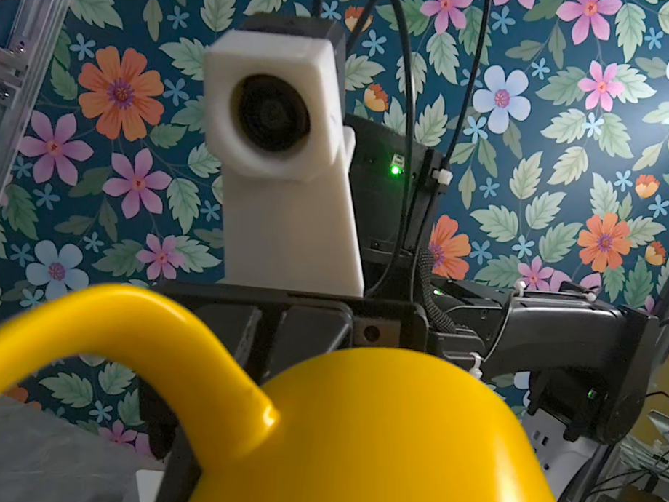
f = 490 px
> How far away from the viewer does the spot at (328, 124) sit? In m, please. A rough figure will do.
roughly 0.15 meters
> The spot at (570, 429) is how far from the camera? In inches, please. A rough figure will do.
roughly 16 inches
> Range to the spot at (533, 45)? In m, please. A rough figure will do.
roughly 0.74 meters
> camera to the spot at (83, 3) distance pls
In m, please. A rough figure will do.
roughly 0.78 meters
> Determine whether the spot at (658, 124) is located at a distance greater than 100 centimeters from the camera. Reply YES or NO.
NO
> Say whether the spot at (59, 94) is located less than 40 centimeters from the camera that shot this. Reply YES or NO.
NO
